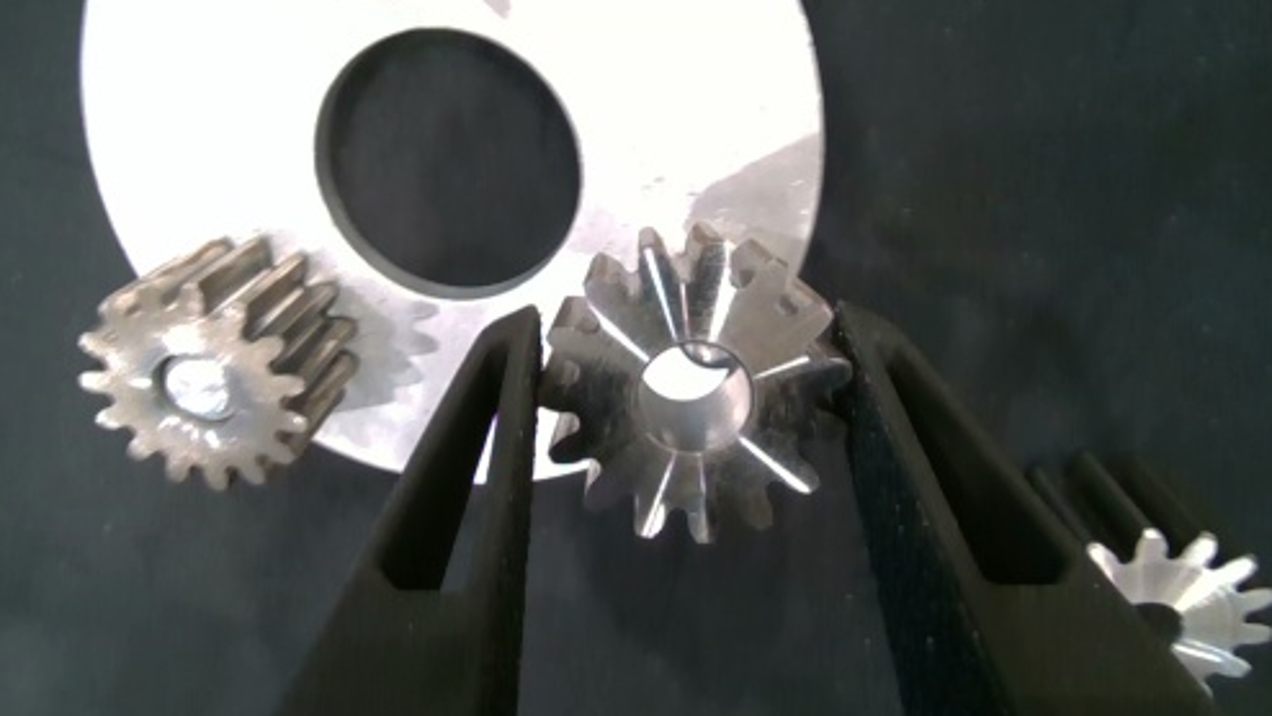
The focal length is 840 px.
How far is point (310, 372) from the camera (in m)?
0.151
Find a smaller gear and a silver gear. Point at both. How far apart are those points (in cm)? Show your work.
Smaller gear: at (1188, 593), depth ≈ 15.6 cm
Silver gear: at (215, 343), depth ≈ 13.8 cm
Difference across the image ≈ 18.0 cm
Depth difference = 15.6 − 13.8 = 1.8 cm
Distance = √(difference across the image² + depth difference²) = √(18.0² + 1.8²) = 18.1 cm
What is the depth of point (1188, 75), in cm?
14.5
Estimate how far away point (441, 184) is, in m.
0.161
